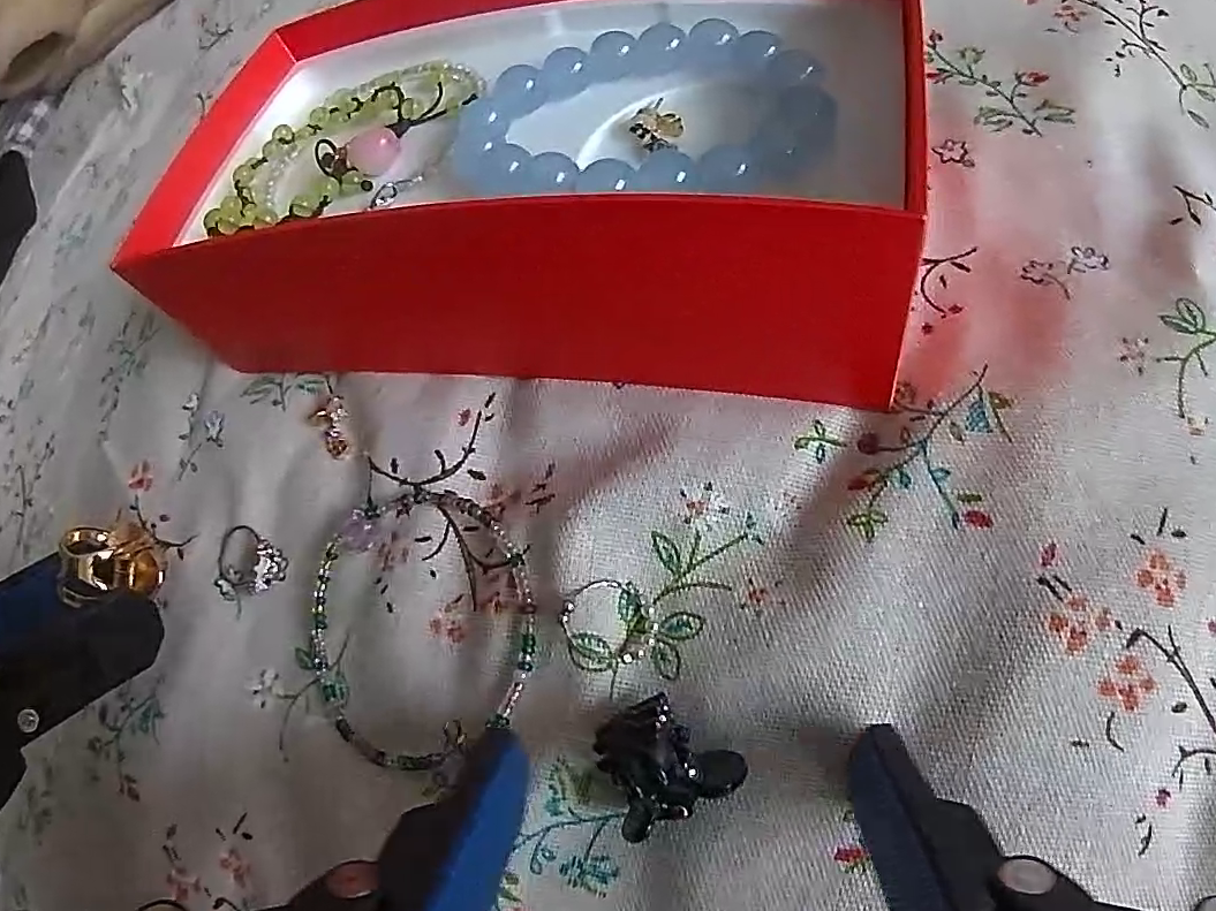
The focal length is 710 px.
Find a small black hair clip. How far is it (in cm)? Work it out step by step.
Location: (666, 765)
Edges: (634, 703), (692, 814)
Apparent size = √((692 − 634)² + (814 − 703)²) = 125 px
Physical size ≈ 2.3 cm
Distance from the camera = focal length × physical size ÷ apparent size = 710 × 2.3 ÷ 125 = 13.1 cm
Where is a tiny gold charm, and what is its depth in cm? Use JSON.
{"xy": [332, 425], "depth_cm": 16.3}
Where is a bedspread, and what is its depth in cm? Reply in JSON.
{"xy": [1206, 440], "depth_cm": 11.7}
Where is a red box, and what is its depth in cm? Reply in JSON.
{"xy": [572, 303], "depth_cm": 12.2}
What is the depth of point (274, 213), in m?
0.134
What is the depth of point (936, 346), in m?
0.139
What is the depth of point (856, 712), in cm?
12.3
